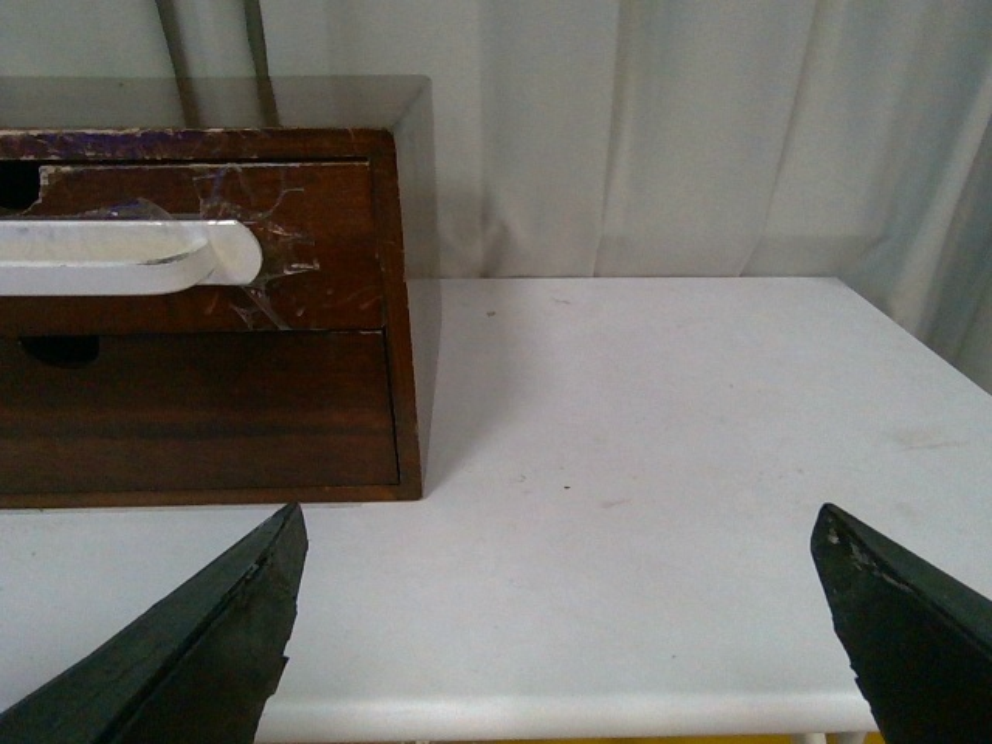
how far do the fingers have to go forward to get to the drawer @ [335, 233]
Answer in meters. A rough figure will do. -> 0.20 meters
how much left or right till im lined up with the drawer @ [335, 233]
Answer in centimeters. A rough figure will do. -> Left by 8 centimeters
